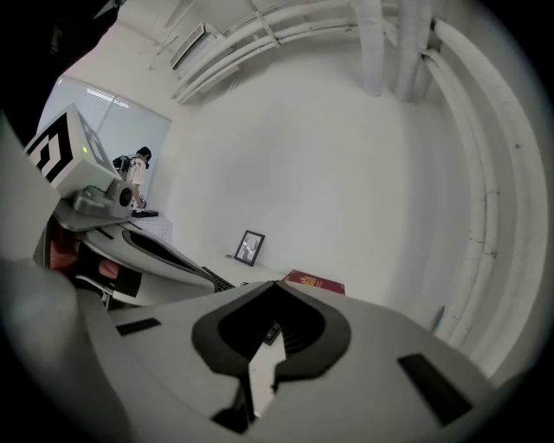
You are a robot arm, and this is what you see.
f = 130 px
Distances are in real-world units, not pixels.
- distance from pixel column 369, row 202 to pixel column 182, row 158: 2266 mm.
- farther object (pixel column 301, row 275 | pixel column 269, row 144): Pixel column 269, row 144.
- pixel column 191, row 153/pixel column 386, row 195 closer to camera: Pixel column 386, row 195.
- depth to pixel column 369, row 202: 554 mm.
